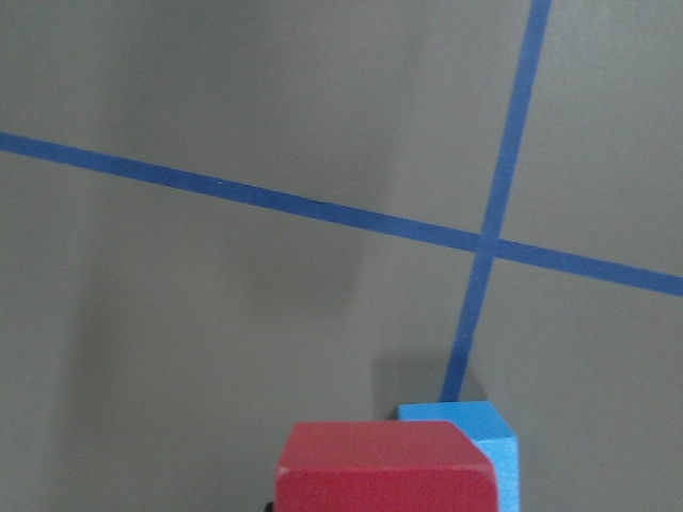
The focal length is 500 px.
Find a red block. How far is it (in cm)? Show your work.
Position in the image: (349, 466)
Endpoints: (278, 466), (492, 466)
Apparent size = 492 − 278 = 214 px
Actual size ≈ 5.2 cm
Depth = focal length × actual size ÷ apparent size = 500 × 5.2 ÷ 214 = 12.1 cm
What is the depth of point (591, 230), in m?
0.26
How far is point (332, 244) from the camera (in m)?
0.26
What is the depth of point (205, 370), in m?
0.27
